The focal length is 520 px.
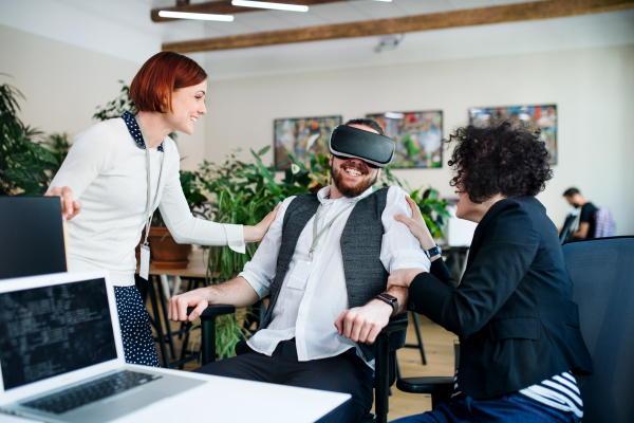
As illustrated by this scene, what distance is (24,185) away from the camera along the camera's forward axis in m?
4.61

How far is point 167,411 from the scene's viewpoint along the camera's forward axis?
2.61ft

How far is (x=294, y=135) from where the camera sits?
8312mm

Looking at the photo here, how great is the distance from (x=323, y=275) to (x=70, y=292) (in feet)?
3.00

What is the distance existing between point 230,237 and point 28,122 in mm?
4510

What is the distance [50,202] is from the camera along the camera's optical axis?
3.28 feet

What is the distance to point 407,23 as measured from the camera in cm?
654

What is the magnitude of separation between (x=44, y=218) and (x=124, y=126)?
615 mm

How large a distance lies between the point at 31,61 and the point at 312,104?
4.05 metres

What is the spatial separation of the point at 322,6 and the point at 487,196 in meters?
5.91

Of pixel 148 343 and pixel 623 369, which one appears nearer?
pixel 623 369

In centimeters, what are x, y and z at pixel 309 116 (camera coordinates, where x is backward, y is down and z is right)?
(-822, -151, -13)

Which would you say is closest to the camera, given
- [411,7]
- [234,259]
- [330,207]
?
[330,207]

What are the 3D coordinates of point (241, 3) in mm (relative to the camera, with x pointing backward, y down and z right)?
(-4836, -1945, -708)

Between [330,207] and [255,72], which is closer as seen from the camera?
[330,207]

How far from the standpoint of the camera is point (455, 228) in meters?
4.54

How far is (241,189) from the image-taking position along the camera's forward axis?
2887 mm

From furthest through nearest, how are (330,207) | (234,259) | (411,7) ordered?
(411,7)
(234,259)
(330,207)

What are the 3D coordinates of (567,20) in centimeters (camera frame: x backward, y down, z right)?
(-664, -245, 323)

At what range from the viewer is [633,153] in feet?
22.2

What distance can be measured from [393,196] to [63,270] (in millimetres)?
1110

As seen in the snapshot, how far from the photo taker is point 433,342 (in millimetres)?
4180

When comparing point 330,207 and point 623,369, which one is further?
point 330,207
